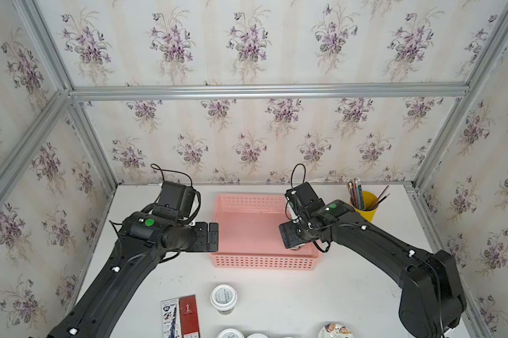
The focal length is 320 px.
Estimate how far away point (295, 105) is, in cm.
103.7
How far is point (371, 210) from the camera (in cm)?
102.2
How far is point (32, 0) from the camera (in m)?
0.771
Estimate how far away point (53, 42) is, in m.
0.851
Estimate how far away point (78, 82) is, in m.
0.943
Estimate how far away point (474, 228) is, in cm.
99.7
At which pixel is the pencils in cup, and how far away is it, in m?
(355, 187), 0.998 m
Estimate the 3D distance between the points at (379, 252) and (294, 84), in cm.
63.3
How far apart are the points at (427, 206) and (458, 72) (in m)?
0.484
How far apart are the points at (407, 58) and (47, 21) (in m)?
0.978
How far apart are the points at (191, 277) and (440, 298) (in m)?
0.674
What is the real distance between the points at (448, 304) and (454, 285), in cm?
3.2
